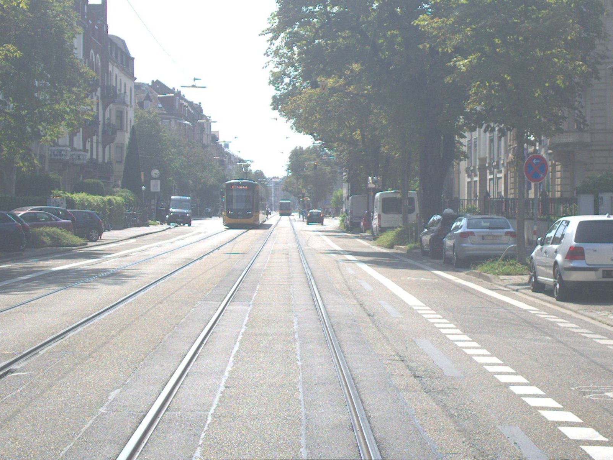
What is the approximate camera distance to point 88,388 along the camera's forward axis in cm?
1062

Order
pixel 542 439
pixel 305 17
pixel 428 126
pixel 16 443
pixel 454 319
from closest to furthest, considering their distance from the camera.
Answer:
pixel 16 443, pixel 542 439, pixel 454 319, pixel 305 17, pixel 428 126

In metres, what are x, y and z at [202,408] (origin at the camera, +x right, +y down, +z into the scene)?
(-0.76, 1.30, 9.63)

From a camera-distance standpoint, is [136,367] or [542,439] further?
[136,367]

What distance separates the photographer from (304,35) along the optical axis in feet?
166

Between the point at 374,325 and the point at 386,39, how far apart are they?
34.8 metres

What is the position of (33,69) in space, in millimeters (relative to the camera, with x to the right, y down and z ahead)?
(-9765, -5684, 46964)

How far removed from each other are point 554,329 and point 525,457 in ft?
29.0

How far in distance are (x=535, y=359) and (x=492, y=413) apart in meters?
3.75

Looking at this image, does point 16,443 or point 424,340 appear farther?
point 424,340

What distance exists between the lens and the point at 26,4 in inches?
1546

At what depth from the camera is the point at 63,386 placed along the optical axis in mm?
10729

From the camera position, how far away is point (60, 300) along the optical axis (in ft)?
66.8

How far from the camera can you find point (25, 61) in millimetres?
48315

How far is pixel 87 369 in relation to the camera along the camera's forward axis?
38.8 ft

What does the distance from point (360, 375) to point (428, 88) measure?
36.7 meters

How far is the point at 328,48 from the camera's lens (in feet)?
168

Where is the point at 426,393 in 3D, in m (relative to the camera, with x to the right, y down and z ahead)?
(0.99, 1.33, 10.77)

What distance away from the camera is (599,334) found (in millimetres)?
16486

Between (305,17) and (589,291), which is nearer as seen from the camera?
(589,291)

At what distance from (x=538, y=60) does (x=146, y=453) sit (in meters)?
22.9

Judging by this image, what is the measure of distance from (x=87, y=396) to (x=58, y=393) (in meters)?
0.38

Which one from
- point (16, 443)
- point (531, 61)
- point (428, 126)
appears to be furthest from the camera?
point (428, 126)
